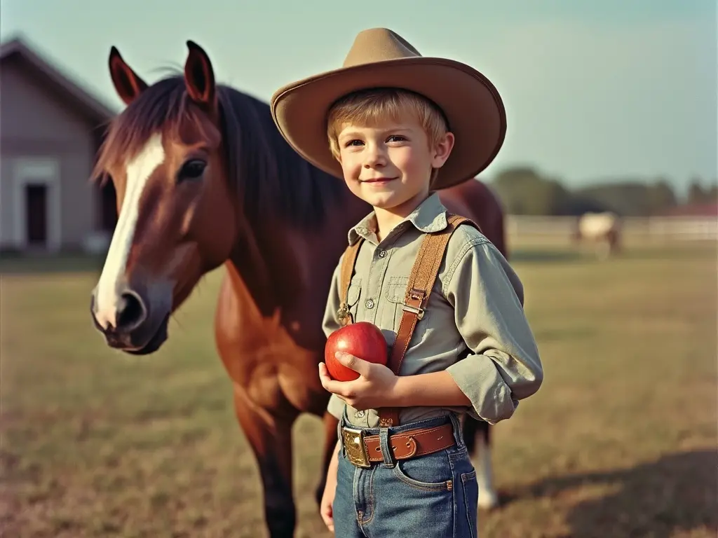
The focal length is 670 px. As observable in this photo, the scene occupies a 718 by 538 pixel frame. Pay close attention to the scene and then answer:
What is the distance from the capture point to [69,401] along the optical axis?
567 cm

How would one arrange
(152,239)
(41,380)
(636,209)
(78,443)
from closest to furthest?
(152,239), (78,443), (41,380), (636,209)

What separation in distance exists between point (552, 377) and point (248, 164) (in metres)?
5.12

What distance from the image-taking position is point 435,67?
5.21 ft

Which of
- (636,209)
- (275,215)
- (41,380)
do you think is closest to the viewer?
(275,215)

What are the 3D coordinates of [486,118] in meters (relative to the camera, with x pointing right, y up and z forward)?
(0.34, 0.40, 1.77)

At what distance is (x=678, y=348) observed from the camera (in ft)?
26.5

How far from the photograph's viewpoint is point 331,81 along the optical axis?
1669 millimetres

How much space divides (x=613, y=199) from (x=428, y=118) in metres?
27.5

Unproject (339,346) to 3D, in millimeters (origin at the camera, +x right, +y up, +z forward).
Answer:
(-45, -175, 1505)

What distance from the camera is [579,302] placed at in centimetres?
1249

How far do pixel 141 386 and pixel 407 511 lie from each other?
205 inches

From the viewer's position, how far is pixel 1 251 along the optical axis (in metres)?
16.8

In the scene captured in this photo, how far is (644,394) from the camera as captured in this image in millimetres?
6066

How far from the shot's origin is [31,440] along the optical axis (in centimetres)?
464

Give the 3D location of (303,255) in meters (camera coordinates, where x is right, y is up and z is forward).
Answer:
(-0.21, 0.05, 2.51)

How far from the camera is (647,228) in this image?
36.0m

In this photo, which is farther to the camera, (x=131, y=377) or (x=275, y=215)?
(x=131, y=377)

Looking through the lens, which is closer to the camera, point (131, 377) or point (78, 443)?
point (78, 443)

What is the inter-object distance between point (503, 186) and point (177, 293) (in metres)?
28.6

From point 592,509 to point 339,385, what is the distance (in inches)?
106

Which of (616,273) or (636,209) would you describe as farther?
(636,209)

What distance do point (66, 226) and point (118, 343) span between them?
16.9 m
